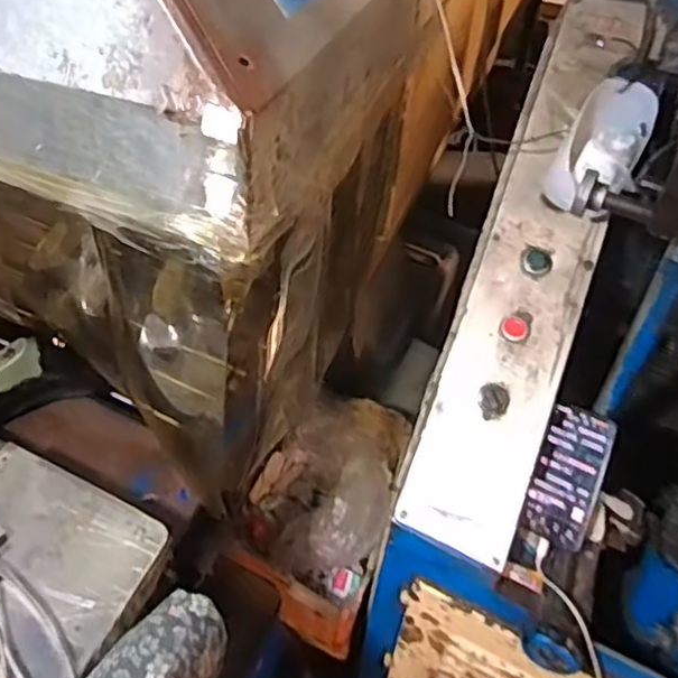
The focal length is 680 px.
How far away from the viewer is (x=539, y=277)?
92.4 cm

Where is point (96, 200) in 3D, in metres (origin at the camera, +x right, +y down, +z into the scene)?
(-0.237, -0.136, 0.629)

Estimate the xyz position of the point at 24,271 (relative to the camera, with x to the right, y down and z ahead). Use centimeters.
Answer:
(-50.5, -10.7, 103.4)

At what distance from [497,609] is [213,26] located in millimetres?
735

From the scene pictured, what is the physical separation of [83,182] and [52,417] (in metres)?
0.373

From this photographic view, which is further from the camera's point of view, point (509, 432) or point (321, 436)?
point (321, 436)

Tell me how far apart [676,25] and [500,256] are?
0.360 metres

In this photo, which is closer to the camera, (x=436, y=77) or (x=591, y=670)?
(x=591, y=670)

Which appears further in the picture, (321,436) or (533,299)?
(321,436)

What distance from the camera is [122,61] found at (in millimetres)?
509

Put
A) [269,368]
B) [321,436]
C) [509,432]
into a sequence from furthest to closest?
1. [321,436]
2. [509,432]
3. [269,368]

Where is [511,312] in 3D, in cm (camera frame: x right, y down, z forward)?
(20.8, -4.7, 92.5)

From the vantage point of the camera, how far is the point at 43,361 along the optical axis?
85.9cm

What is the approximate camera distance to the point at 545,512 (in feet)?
3.162

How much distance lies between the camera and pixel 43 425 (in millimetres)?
864

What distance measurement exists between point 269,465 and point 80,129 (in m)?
0.871

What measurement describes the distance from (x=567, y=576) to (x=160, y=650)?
515 millimetres

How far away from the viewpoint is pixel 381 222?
43.18 inches

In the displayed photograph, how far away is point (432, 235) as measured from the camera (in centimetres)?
179.5

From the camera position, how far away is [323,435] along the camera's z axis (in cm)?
134.5

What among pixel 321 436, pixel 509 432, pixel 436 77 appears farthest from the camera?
pixel 321 436

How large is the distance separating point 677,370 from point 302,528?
0.660 m

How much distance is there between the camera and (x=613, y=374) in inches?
36.10
